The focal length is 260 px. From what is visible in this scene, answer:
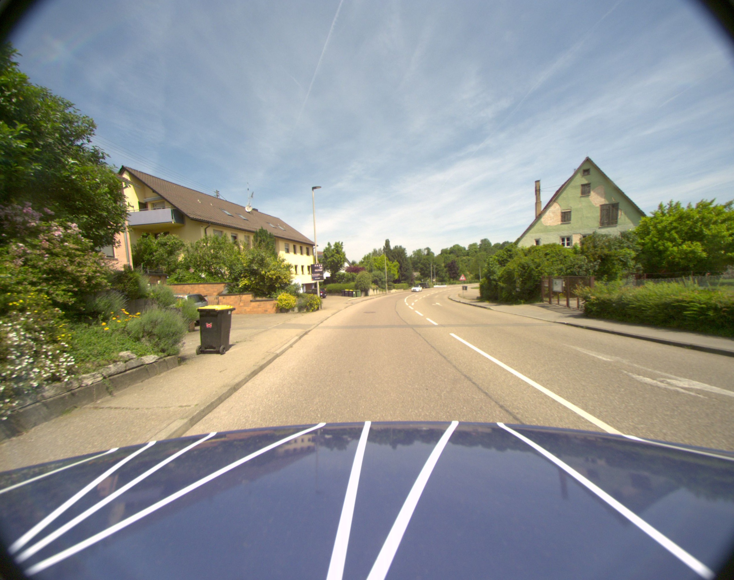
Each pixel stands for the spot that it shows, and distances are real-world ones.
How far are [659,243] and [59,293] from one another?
87.7ft

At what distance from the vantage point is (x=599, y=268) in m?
16.7

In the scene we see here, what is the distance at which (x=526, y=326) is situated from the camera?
10.3m

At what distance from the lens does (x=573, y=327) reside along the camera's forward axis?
9.43 metres

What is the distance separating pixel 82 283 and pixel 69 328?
846 millimetres

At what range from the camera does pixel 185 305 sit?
9.28m

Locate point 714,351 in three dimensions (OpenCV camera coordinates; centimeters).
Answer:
(740, 125, 552)

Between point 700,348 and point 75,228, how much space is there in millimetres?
13607

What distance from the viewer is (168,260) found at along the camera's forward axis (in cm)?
1818

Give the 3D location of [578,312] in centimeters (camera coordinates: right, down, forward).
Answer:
(987, 94, 1213)

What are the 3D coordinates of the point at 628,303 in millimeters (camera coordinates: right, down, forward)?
(8810, 352, 8741)

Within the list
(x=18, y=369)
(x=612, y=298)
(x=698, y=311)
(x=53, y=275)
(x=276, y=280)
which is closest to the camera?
(x=18, y=369)

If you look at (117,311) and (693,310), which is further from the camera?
(693,310)

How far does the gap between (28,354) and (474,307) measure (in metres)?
21.0

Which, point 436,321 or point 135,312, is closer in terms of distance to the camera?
point 135,312

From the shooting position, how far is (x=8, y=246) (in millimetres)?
3877

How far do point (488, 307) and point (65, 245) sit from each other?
2014cm

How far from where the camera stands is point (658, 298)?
786cm

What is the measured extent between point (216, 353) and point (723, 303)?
1221 cm

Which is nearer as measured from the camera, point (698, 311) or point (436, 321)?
point (698, 311)

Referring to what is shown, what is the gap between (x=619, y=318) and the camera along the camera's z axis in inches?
362

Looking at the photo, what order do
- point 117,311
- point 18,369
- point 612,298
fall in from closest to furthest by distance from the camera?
point 18,369 → point 117,311 → point 612,298

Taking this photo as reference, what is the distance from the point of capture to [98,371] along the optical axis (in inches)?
144
